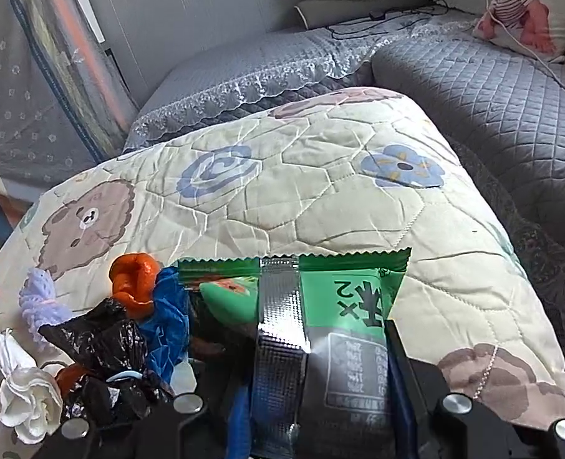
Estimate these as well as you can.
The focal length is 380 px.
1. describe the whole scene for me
A gripper is at the bottom of the frame with a shiny packet between its jaws, over a cream quilted cover with bear and flower patches. Crumpled bits in several colors sit on the left. Grey quilted covers with lace trim are in the background.
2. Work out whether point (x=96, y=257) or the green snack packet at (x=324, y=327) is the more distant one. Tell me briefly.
The more distant is point (x=96, y=257).
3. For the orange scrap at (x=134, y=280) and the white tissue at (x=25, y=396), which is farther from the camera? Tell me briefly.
The orange scrap.
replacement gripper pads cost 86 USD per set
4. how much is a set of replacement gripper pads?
A set costs 86 USD.
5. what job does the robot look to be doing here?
It looks like it's picking up or moving a packet among crumpled scraps.
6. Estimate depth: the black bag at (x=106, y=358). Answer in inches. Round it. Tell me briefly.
About 9 inches.
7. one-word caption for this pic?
Grasping
